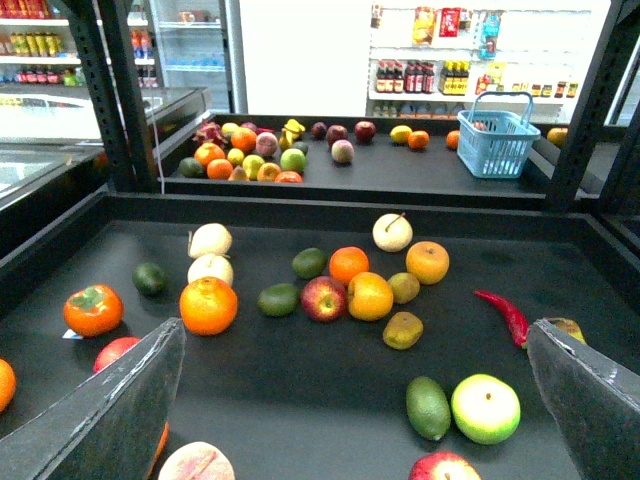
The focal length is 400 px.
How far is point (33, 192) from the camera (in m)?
0.884
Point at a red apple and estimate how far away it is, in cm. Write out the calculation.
Location: (324, 296)
Opposite edges: (301, 299), (346, 299)
Span in pixels = 346 − 301 = 45 px
True span ≈ 7.9 cm
Depth = focal length × true span / span in pixels = 400 × 7.9 / 45 = 70.2 cm
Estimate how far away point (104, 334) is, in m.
0.688
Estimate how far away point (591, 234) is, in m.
0.887
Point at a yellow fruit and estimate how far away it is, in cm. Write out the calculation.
Location: (369, 296)
Opposite edges: (370, 272), (370, 321)
Span in pixels = 321 − 272 = 49 px
True span ≈ 8.7 cm
Depth = focal length × true span / span in pixels = 400 × 8.7 / 49 = 71.0 cm
